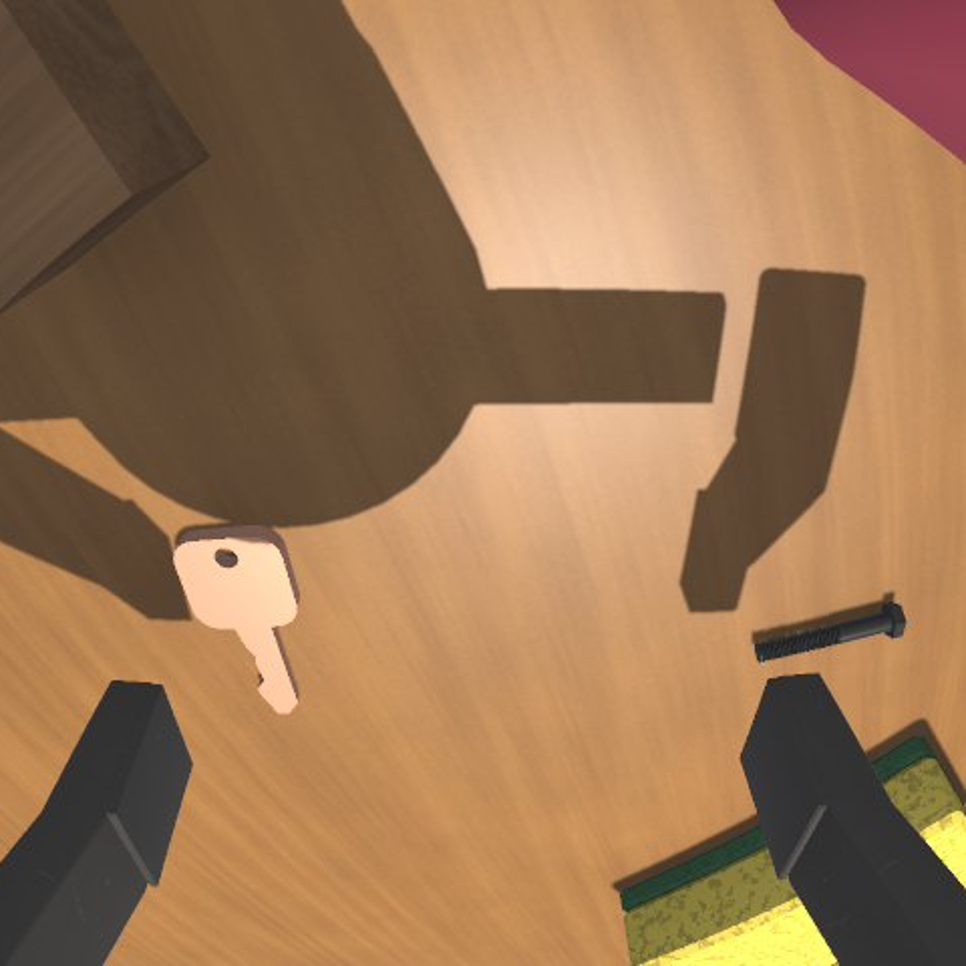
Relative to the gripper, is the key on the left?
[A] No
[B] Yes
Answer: B
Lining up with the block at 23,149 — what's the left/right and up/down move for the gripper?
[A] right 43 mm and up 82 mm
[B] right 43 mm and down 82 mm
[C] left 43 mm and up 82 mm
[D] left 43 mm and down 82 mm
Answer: C
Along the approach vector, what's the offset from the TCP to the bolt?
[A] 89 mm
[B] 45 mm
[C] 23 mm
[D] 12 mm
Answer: C
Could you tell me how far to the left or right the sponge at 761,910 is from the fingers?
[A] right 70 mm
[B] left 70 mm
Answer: A
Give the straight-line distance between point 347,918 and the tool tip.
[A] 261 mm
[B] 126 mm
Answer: B
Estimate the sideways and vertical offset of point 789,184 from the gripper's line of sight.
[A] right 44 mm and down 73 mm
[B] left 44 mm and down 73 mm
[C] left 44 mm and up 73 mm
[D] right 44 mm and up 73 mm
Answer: D
